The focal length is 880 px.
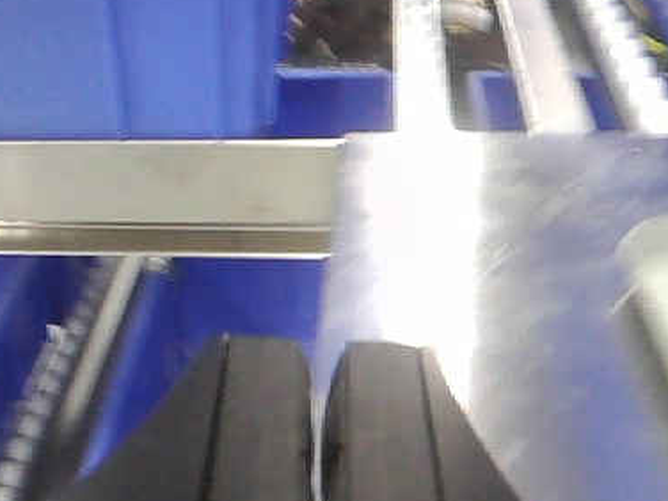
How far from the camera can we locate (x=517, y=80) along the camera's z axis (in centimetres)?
63.1

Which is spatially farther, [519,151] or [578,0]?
[578,0]

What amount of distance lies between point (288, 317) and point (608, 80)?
24.83 inches

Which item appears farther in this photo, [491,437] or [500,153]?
[500,153]

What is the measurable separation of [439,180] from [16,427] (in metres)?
0.814

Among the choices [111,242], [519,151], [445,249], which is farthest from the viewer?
[111,242]

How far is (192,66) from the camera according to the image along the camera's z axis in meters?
0.541

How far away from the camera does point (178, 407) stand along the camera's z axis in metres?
0.101

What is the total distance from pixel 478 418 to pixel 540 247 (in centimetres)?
13.1

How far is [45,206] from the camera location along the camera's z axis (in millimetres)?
615

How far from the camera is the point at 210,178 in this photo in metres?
0.594

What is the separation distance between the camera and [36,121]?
57.2 cm

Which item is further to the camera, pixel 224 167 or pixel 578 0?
pixel 578 0

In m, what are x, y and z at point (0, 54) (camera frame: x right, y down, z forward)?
(-0.210, -0.124, 0.538)

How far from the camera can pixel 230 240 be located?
2.075 feet

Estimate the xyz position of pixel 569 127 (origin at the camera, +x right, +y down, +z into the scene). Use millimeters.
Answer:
(151, -80, 568)

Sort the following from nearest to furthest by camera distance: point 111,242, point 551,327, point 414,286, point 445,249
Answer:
point 551,327
point 414,286
point 445,249
point 111,242

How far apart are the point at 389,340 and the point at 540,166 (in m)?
0.195

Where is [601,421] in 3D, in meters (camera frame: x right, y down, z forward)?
(0.098, 0.063, 0.332)

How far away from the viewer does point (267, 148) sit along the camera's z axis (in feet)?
1.890

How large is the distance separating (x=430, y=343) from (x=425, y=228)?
0.323ft

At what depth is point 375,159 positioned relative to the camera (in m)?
0.527

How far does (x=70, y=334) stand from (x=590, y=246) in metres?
0.989
